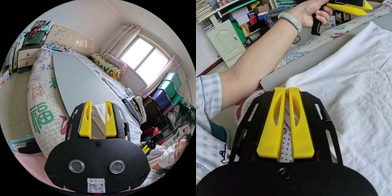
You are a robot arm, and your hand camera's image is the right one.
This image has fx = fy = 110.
Give me the depth of the surface at [274, 0].
A: 0.84 m
B: 0.58 m
C: 1.22 m
C
how much further back is the surface at [245, 30] compared to the surface at [242, 167]
A: 5.00 m
B: 2.67 m
C: 0.76 m
D: 1.43 m
D
Compared with the surface at [224, 44], is the surface at [265, 99] closer to the camera?
A: No
B: Yes
B
